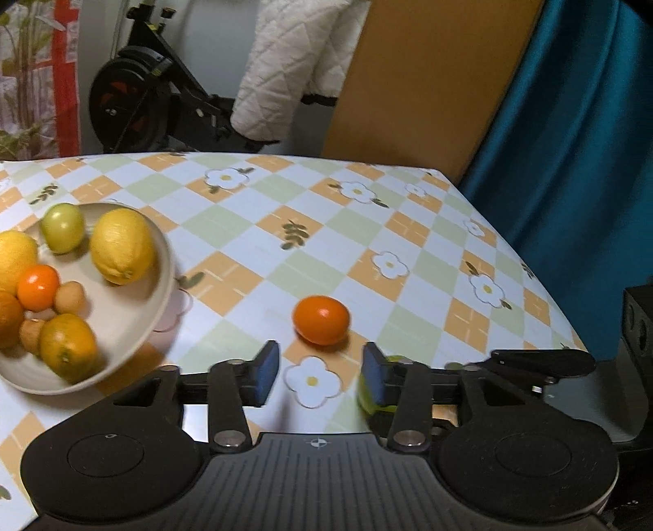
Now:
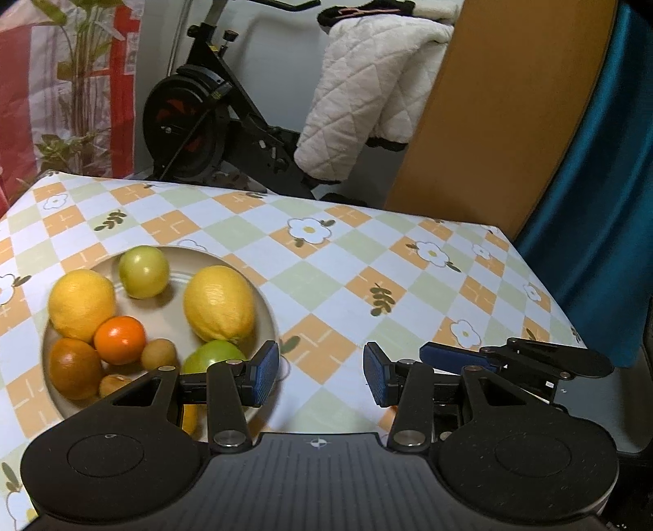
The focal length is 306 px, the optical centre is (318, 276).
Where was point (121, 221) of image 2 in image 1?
[53, 192]
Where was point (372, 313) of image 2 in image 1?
[283, 246]
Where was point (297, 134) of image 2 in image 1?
[233, 99]
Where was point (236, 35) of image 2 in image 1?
[173, 12]
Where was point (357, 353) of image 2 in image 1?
[263, 286]
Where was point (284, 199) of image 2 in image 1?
[207, 155]
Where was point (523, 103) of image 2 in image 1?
[455, 44]
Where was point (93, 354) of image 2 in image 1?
[16, 304]
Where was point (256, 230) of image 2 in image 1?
[173, 183]
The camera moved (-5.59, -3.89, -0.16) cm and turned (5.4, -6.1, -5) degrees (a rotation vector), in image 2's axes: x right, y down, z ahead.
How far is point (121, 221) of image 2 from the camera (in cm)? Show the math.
Same point in image 1: (53, 192)
Lens distortion: too large to triangulate
Depth by eye ≈ 30.9 cm
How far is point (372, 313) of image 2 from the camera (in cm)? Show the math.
Same point in image 1: (283, 246)
Lens distortion: small
Corrected for the turn = (283, 246) rotated by (-5.4, 6.1, 5) degrees = (317, 274)
Shift in x = 317 − 372 = -55 px
Pixels from centre = 317 − 318 = -1 px
Depth = (focal length × move right − pixels from centre × move ahead) ÷ shift = (306 × (-5.59) − (-1) × (-0.16)) ÷ (-55) = (-1710.54 − 0.16) ÷ (-55) = -1710.7 ÷ (-55) = 31.1 cm
